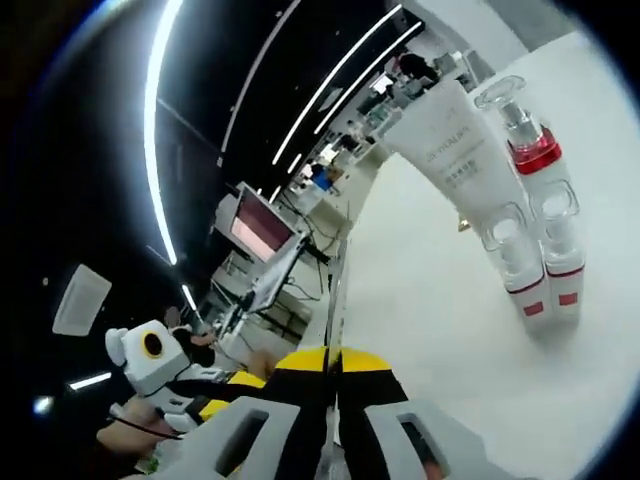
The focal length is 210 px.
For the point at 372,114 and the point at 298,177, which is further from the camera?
the point at 298,177

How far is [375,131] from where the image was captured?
60.01 inches

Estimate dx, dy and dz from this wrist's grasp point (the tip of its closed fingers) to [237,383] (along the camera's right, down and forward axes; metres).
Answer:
(-0.088, 0.052, 0.003)

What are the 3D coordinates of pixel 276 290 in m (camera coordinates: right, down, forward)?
(-0.148, 0.109, 0.535)

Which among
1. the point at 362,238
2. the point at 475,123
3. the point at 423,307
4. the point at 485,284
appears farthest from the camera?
the point at 362,238

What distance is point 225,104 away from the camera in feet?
7.179

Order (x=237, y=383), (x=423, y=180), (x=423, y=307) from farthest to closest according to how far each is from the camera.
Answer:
(x=423, y=180) → (x=423, y=307) → (x=237, y=383)

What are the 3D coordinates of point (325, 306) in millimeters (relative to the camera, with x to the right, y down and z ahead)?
(-19, 147, 525)

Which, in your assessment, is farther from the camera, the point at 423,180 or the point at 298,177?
the point at 298,177

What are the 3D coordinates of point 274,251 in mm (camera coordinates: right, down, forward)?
(-218, 9, 767)

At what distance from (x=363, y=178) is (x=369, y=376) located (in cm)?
268.0

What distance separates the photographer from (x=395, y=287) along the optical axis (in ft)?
1.100

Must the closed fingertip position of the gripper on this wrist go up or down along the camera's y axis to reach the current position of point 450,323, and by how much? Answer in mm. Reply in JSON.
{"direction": "down", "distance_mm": 28}

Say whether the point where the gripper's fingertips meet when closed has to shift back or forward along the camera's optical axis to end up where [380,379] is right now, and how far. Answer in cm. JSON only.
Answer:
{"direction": "back", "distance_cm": 5.4}

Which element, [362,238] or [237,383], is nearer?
[237,383]

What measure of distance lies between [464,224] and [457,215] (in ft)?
0.113

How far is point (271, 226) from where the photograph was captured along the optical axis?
664mm

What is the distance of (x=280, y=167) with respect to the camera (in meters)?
5.085

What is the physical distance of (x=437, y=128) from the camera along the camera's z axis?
0.299 feet

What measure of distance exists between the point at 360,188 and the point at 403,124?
8.810 feet

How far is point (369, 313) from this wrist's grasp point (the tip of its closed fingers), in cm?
23.2

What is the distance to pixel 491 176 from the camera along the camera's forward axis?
9.1 centimetres

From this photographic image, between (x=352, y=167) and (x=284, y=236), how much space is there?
2158 mm

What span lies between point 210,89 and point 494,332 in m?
3.128

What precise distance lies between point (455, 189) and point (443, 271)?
184 mm

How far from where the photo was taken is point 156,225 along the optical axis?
2273mm

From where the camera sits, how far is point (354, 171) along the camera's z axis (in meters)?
2.545
